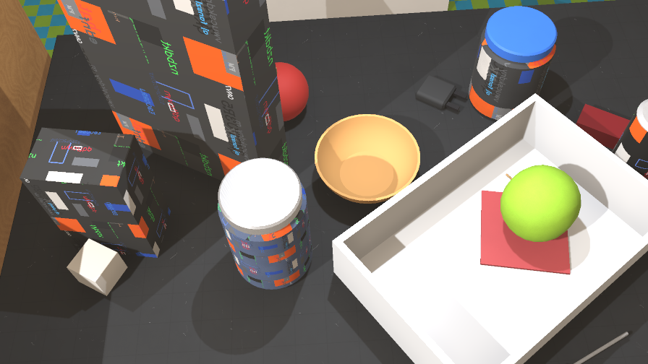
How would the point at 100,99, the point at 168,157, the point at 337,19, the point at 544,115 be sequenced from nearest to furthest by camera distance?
the point at 544,115
the point at 168,157
the point at 100,99
the point at 337,19

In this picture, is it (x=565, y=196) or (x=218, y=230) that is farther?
(x=218, y=230)

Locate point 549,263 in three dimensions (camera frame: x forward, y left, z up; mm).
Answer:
(709, -246, -89)

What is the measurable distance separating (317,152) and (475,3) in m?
1.59

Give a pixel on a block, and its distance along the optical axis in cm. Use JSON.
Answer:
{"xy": [602, 125], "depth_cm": 78.5}

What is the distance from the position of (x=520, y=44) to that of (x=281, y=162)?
12.20 inches

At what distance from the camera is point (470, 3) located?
84.83 inches

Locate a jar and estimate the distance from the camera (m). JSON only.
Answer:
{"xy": [511, 60], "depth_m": 0.732}

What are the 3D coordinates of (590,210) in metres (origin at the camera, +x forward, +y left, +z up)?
(0.745, -0.305, -0.033)

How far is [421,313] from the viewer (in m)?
0.69

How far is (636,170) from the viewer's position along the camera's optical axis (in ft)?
2.27

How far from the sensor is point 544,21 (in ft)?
2.45

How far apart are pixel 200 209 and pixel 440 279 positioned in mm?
289

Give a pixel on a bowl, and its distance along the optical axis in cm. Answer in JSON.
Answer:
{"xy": [367, 158], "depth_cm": 79.3}

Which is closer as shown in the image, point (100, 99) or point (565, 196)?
point (565, 196)

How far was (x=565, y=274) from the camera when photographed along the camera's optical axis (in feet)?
2.31

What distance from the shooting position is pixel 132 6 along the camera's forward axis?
57.8 cm

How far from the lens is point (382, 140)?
79.2 cm

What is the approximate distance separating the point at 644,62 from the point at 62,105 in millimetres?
775

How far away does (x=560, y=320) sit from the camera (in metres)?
0.60
